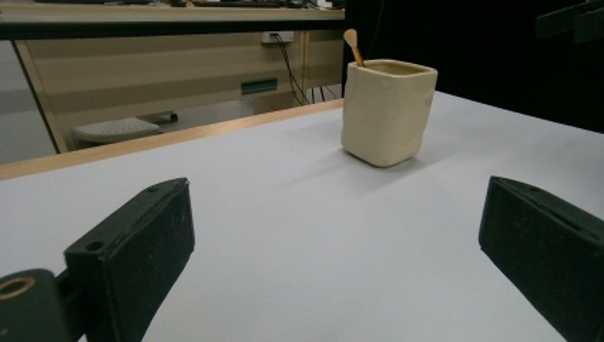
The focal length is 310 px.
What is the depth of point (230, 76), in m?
1.495
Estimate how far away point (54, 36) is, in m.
0.815
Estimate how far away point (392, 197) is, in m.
0.310
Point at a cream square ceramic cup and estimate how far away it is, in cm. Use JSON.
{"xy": [389, 94], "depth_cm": 31.4}
